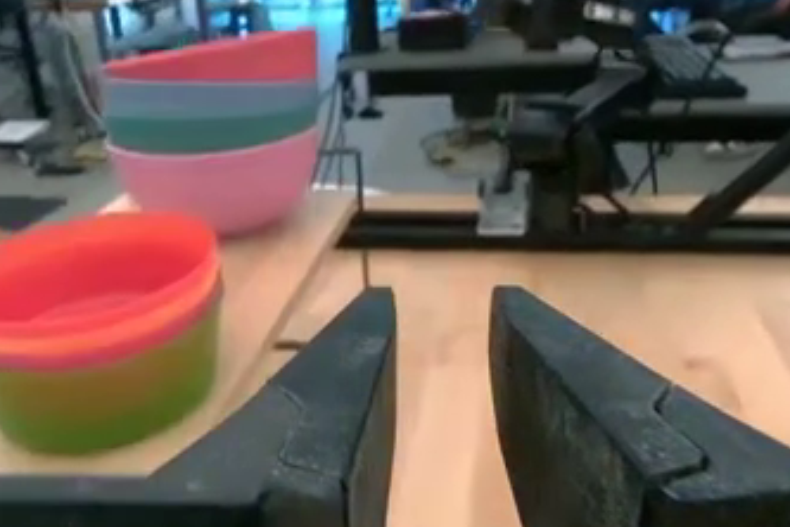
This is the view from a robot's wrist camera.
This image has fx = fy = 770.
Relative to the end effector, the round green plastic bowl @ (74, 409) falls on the left.
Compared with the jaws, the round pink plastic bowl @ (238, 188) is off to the left.
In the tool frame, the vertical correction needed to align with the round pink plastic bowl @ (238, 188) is 103 mm down.
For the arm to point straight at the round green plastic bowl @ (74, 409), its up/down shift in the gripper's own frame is 130 mm down.
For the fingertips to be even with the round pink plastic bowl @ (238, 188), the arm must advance 364 mm.
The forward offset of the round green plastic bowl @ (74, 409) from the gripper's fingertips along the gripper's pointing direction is 166 mm.
